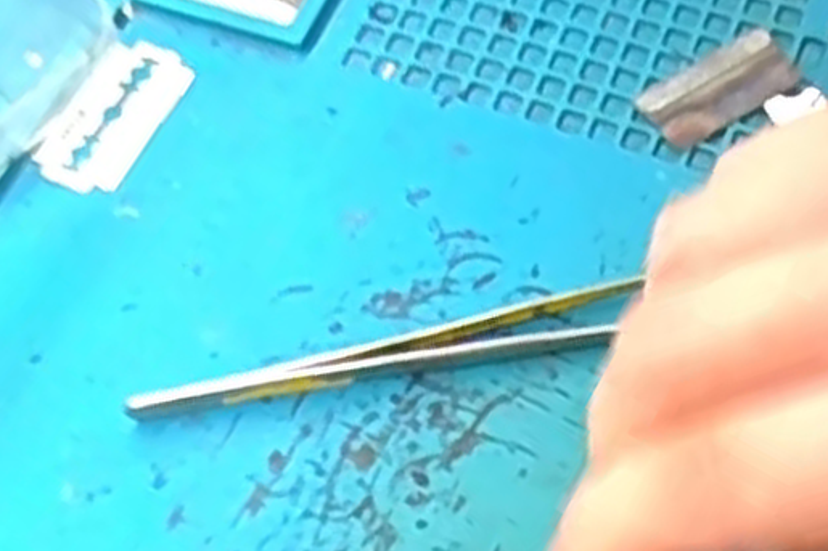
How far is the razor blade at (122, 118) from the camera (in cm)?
30.4
